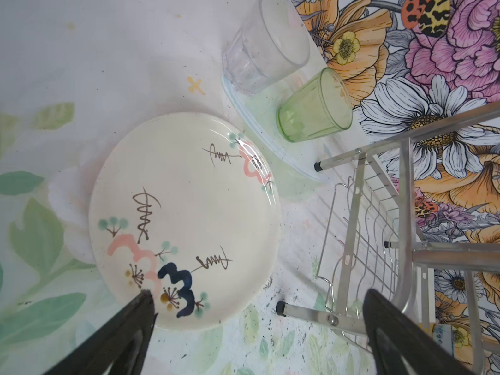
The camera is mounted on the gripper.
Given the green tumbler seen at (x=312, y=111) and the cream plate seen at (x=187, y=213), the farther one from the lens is the green tumbler.
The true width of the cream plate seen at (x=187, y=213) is 19.2 centimetres.
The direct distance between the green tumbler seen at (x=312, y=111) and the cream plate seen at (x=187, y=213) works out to 19.6 centimetres.
